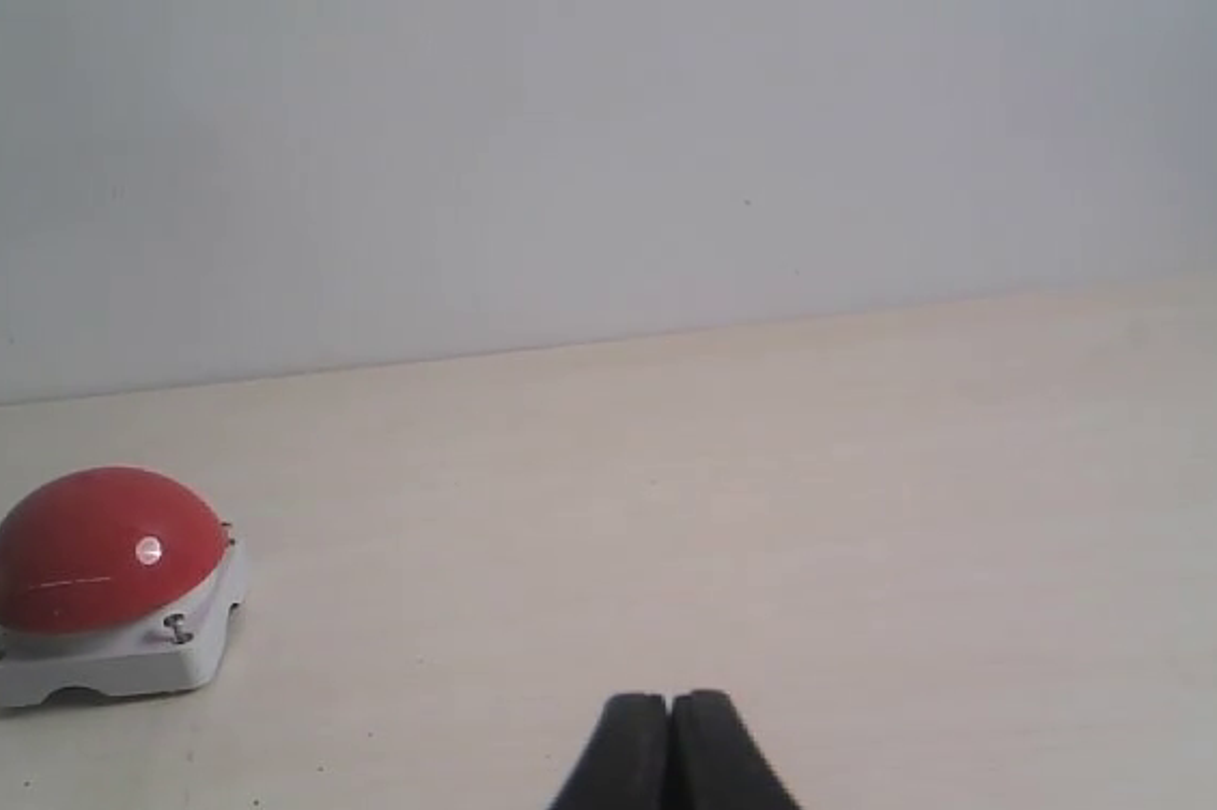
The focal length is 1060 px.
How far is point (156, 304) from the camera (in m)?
0.646
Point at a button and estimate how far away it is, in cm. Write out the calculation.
Pixel: (93, 548)
Edge pixels: (96, 468), (119, 697)
Size in the image = sqrt((119 - 96)^2 + (697 - 468)^2) = 230 px
True size ≈ 9.3 cm
Distance from the camera = focal length * true size / size in the image = 1060 * 9.3 / 230 = 42.9 cm
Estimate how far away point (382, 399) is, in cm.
63.7
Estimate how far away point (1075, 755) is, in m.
0.360
